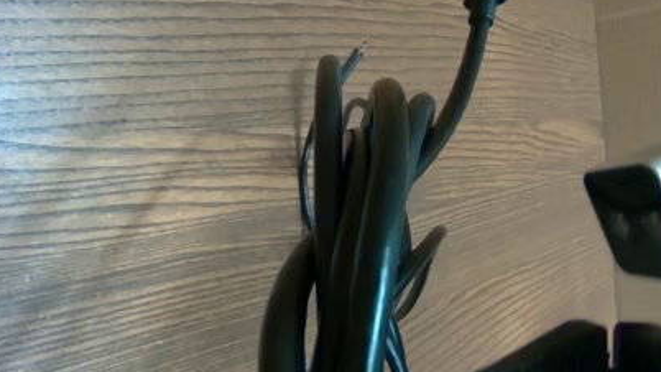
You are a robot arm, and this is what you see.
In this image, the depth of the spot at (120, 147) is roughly 0.29 m.
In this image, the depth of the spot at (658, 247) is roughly 0.17 m.
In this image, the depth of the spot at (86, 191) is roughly 0.27 m.
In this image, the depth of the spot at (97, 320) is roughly 0.27 m.
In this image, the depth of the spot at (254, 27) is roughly 0.35 m.
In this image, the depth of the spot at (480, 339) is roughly 0.54 m.
